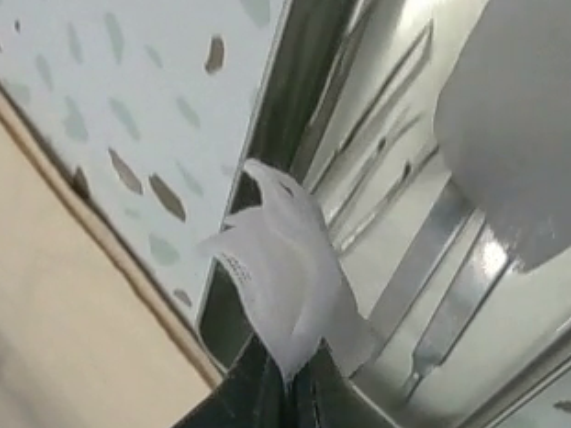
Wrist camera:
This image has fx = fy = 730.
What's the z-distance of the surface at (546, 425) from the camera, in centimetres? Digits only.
19.9
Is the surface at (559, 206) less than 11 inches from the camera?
Yes.
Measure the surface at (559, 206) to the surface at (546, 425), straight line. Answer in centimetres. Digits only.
8.4
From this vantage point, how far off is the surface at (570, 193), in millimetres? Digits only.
142
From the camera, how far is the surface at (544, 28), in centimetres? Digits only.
13.2
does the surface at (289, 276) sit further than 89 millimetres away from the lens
Yes.
